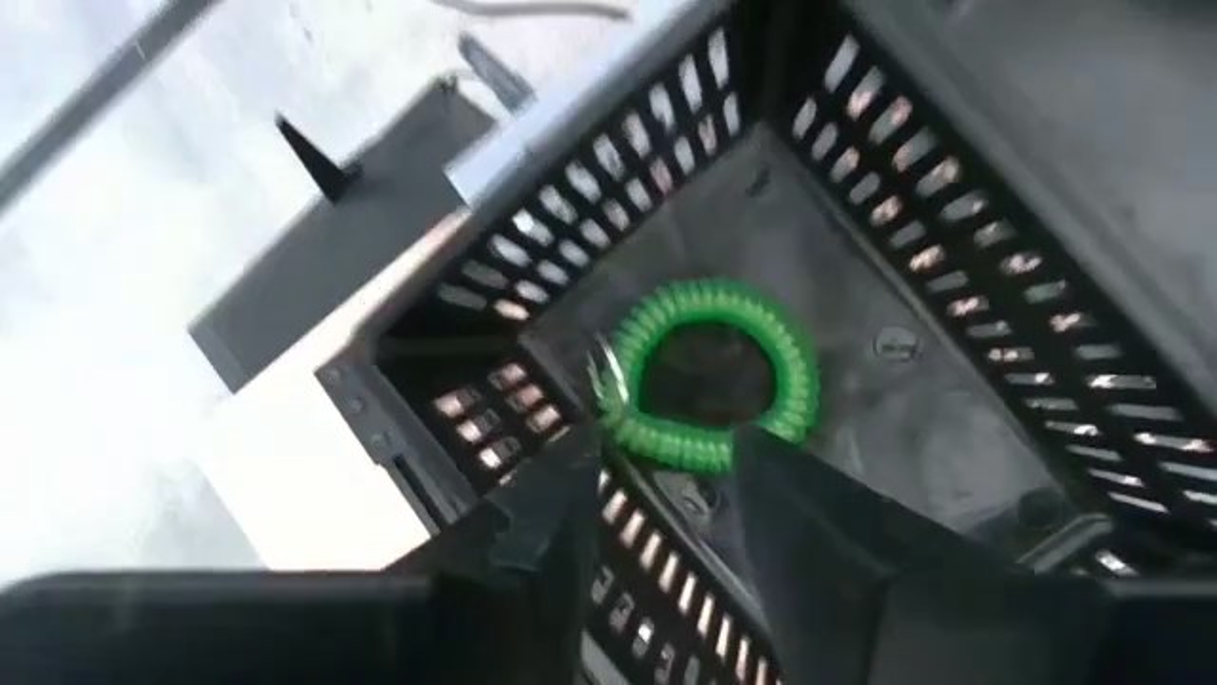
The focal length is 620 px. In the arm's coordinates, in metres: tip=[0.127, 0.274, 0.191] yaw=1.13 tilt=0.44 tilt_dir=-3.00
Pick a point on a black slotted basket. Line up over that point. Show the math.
Black slotted basket: at (771, 168)
Spot straight below the gripper: (698, 428)
Error right in the image ≈ 0.018 m
Error up in the image ≈ 0.065 m
Image right, in the arm's axes = (cos(yaw), sin(yaw)) = (cos(1.13), sin(1.13)) = (0.427, 0.904)
Image up, in the arm's axes = (-sin(yaw), cos(yaw)) = (-0.904, 0.427)
Move = error right × image right + error up × image up = 0.018 × (0.427, 0.904) + 0.065 × (-0.904, 0.427) = (-0.051, 0.044) m
Target = tip + move = (0.127, 0.274) + (-0.051, 0.044) = (0.076, 0.318) m
Distance to move = √((-0.051)² + 0.044²) = 0.067 m
Lined up before moving (within 0.02 m)? 0.067 ≥ 0.02, so no
